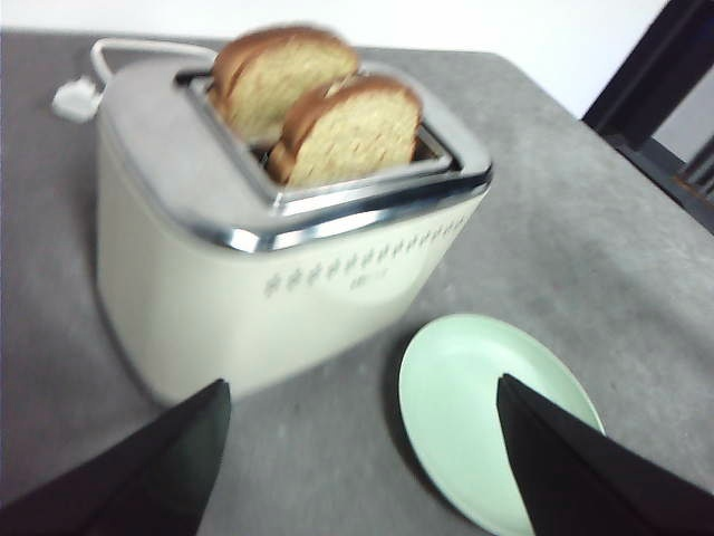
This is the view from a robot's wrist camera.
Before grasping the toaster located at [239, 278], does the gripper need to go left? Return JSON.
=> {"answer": true}
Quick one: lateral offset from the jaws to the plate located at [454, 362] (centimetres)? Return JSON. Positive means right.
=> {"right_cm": 8.5}
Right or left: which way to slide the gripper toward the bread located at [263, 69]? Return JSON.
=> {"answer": "left"}
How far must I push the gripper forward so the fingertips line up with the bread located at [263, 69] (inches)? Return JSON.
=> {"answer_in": 8.6}
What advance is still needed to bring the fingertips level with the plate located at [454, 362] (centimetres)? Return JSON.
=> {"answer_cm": 32.1}
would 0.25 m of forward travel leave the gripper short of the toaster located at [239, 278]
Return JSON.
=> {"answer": false}
